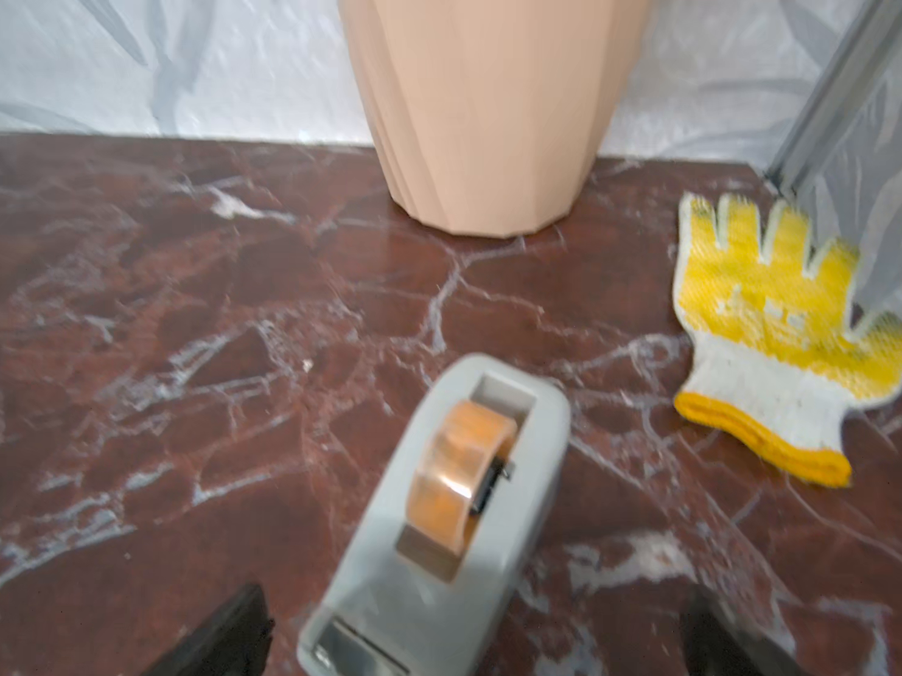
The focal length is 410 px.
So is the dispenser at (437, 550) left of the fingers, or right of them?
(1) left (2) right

(1)

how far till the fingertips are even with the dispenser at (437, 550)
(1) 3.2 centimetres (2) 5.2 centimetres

(1)

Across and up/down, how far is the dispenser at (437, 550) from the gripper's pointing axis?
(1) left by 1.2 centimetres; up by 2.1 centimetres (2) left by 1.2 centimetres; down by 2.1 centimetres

(2)

